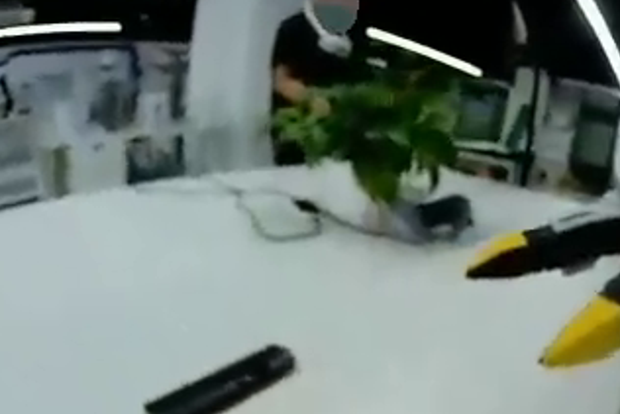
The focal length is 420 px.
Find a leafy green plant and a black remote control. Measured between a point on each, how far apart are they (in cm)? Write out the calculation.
Leafy green plant: at (387, 122), depth ≈ 71.6 cm
Black remote control: at (181, 411), depth ≈ 29.4 cm
Difference in the image plane ≈ 41.5 cm
Depth difference = 71.6 - 29.4 = 42.2 cm
Straight-line distance = √(difference in the image plane² + depth difference²) = √(41.5² + 42.2²) = 59.2 cm
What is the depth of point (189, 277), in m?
0.54
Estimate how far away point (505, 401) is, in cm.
36.7
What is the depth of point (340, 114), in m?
0.74
